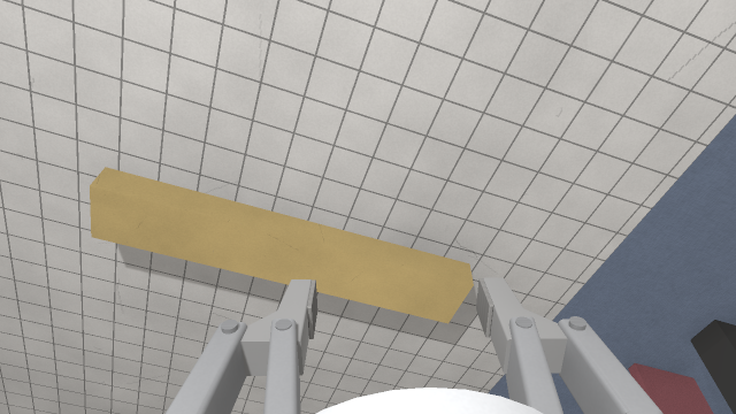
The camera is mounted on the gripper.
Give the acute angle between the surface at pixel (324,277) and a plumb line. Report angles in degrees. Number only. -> 90
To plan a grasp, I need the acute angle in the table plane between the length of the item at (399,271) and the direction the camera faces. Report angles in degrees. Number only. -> 75
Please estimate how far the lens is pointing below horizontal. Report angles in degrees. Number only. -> 52
